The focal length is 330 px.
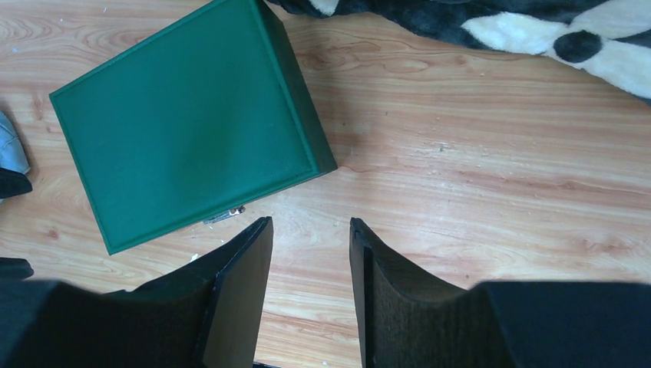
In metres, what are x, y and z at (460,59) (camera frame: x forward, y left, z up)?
(0.324, -0.137, 0.121)

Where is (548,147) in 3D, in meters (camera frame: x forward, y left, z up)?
(0.317, -0.219, 0.033)

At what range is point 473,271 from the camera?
0.342 m

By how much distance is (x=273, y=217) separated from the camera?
0.380 m

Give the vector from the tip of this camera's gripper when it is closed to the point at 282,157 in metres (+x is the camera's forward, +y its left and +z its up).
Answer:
(0.129, 0.027, 0.040)

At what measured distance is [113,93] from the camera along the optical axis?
30.4cm

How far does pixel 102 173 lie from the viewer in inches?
12.39

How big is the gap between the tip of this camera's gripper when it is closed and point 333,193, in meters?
0.216

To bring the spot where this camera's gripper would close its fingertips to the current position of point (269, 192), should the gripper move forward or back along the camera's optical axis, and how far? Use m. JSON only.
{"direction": "forward", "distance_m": 0.135}

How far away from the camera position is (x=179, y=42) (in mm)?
285

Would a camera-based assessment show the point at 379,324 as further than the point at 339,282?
No

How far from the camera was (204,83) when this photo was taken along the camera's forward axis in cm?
28.4

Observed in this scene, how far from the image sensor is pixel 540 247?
327 mm

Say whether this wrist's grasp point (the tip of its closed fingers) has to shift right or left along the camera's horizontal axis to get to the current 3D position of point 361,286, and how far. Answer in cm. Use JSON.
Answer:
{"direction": "right", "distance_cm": 1.8}

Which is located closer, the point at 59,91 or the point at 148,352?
the point at 148,352

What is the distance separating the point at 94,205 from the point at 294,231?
203mm

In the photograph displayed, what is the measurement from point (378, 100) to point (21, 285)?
1.106ft

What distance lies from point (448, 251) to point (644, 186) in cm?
18.5

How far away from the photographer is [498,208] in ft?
1.087

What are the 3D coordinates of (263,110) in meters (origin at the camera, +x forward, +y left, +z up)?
(0.277, 0.049, 0.060)

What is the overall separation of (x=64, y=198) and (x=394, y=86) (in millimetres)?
448

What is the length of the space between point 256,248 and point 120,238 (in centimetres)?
27.3

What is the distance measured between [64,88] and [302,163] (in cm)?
24.8

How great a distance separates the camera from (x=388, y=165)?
0.349 metres

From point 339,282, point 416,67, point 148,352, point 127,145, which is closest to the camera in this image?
point 148,352

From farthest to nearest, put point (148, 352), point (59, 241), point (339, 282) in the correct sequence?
point (59, 241) → point (339, 282) → point (148, 352)

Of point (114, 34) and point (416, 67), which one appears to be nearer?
point (416, 67)
